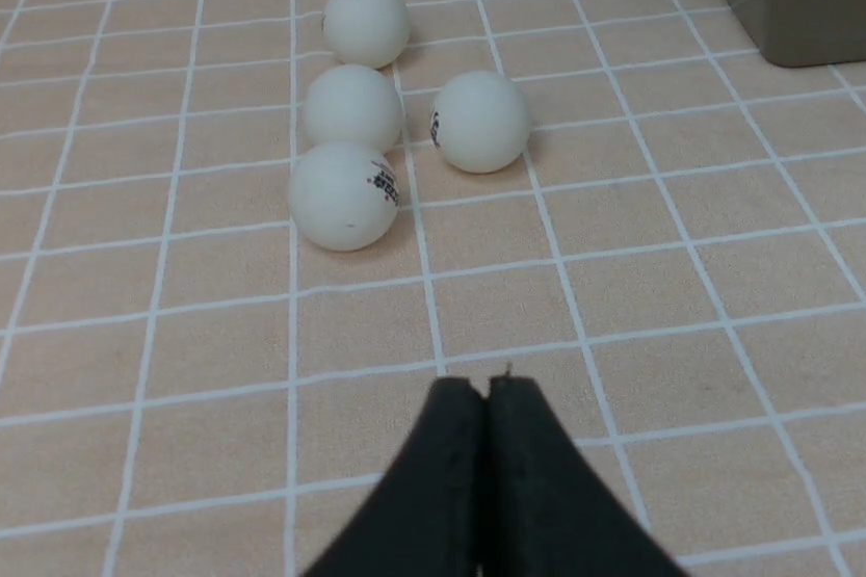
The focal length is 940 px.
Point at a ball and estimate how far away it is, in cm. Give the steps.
Location: (482, 112)
Edges: (481, 71), (481, 173)
Apparent size = 173 - 71 = 102 px
Physical size: about 4.0 cm
Distance from the camera = focal length * physical size / apparent size = 940 * 4.0 / 102 = 36.9 cm
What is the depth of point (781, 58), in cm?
42.0
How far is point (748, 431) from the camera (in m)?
0.28
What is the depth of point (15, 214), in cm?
37.0
